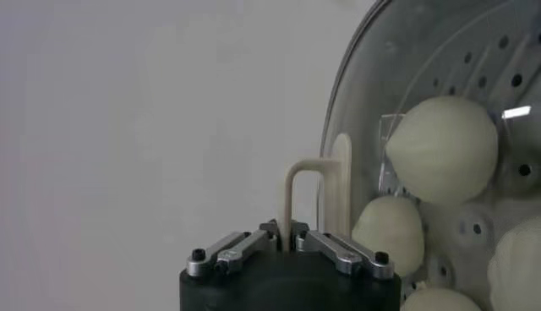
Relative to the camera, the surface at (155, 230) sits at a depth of 0.45 m.
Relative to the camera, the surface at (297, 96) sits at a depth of 0.46 m.
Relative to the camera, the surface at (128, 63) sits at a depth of 0.44 m.
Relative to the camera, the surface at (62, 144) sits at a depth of 0.44 m.
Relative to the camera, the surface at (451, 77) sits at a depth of 0.21 m.
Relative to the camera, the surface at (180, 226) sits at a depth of 0.45 m.
